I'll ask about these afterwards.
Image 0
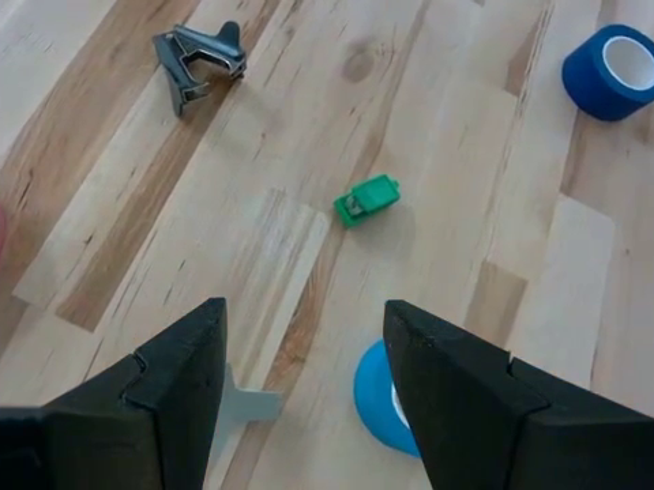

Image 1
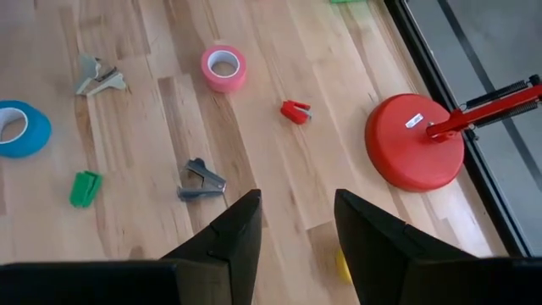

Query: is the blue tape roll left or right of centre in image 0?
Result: right
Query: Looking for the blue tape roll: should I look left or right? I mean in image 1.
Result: left
